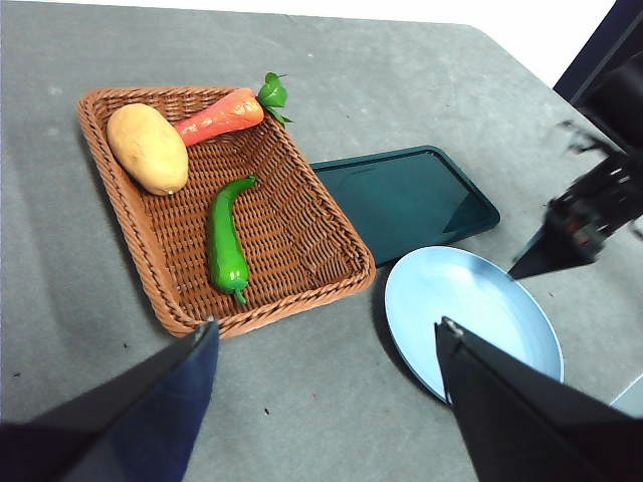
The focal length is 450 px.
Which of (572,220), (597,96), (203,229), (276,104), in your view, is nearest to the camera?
(597,96)

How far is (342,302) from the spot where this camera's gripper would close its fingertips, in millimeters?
327

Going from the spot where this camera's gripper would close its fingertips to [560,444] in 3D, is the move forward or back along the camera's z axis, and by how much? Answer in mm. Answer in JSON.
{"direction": "back", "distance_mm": 58}

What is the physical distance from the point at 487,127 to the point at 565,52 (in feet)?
2.417

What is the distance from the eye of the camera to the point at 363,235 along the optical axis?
0.526 metres

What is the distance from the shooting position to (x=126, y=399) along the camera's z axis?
0.281 feet

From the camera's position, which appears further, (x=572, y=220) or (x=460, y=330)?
(x=572, y=220)

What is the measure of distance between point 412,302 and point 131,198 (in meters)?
0.294

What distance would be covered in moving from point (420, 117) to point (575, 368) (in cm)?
44.2

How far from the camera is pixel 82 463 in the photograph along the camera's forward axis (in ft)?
0.227

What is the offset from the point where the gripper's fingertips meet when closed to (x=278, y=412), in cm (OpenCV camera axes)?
(-4.1, 11.1, 23.6)

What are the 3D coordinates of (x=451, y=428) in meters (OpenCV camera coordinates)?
(0.109, 0.167, 0.410)

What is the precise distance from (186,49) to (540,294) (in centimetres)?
58.8

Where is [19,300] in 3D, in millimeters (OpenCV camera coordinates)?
(-242, 46, 358)

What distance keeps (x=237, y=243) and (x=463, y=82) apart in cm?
67.7

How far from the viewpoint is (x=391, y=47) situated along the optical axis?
0.896 meters

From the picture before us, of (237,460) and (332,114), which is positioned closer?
(237,460)

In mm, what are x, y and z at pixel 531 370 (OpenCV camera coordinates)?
(43, 27, 97)

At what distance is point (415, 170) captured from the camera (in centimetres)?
64.7

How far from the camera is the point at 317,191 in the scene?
45.9cm

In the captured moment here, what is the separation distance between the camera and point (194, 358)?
4.26 inches

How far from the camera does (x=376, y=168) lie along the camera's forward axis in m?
0.620

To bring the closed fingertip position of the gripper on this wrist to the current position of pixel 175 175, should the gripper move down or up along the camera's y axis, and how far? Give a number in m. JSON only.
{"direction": "up", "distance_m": 0.089}

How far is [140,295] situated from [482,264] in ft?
1.223

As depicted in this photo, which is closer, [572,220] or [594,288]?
[572,220]

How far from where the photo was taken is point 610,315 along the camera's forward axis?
23.09 inches

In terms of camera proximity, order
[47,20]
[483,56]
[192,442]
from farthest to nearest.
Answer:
[483,56] → [47,20] → [192,442]
